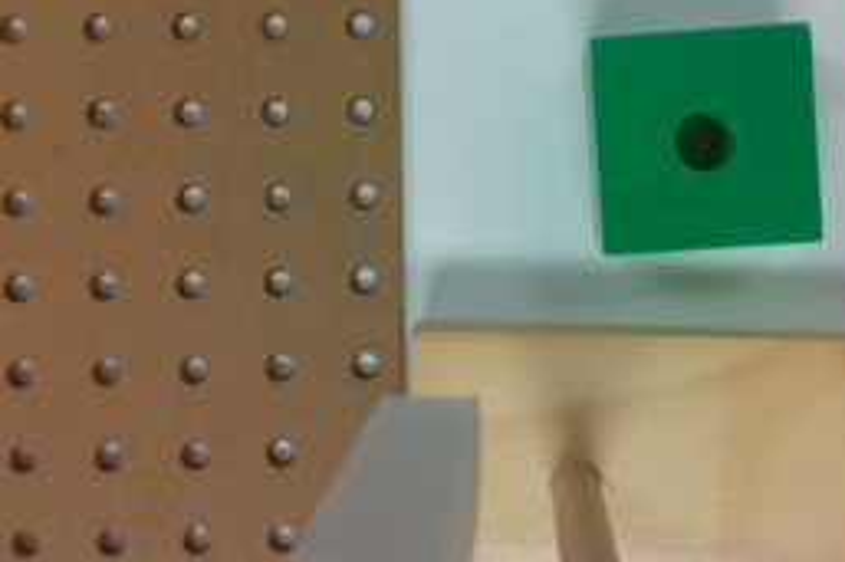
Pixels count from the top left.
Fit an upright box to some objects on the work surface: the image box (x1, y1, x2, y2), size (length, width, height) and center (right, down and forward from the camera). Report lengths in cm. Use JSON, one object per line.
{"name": "green block with hole", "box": [592, 23, 822, 253], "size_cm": [6.0, 5.9, 2.9], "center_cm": [7.8, -4.0, 27.9]}

